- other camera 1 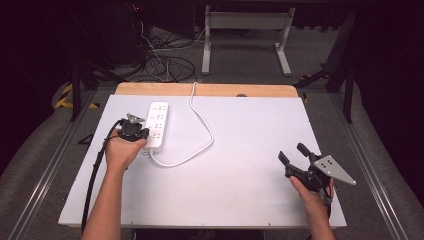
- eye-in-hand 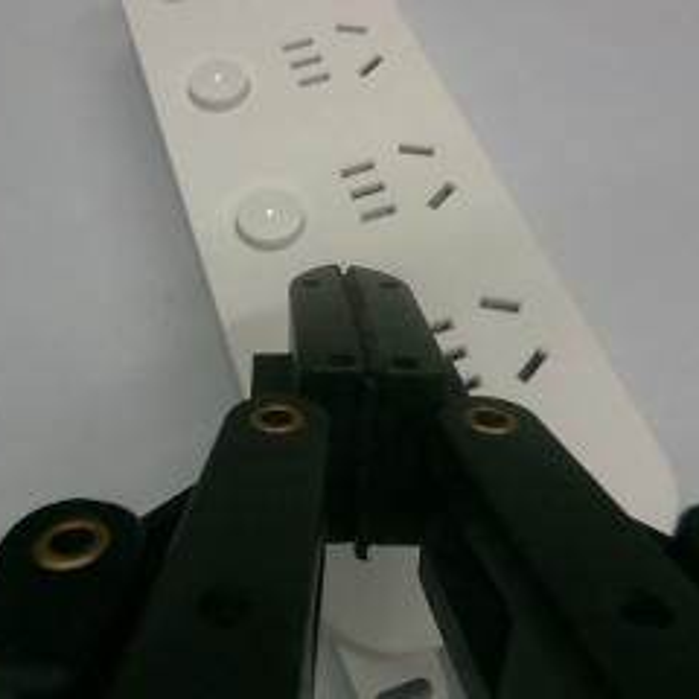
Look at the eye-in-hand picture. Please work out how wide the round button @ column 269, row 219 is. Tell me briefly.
It measures about 1.4 cm.
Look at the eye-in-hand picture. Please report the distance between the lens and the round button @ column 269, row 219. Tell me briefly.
13.1 cm, roughly.
